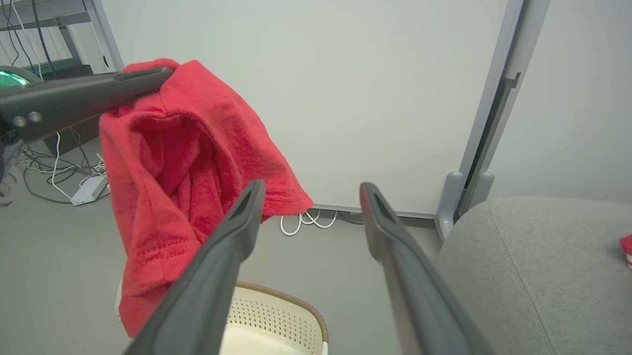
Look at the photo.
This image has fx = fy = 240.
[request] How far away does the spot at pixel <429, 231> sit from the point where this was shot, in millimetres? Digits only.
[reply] 796
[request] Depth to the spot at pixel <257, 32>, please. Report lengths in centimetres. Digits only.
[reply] 56.5
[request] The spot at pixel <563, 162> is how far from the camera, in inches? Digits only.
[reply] 23.2
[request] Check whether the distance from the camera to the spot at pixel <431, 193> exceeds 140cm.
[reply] nope
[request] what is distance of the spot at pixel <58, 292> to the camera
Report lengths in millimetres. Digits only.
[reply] 654
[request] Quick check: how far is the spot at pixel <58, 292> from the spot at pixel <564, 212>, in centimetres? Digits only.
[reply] 120.1
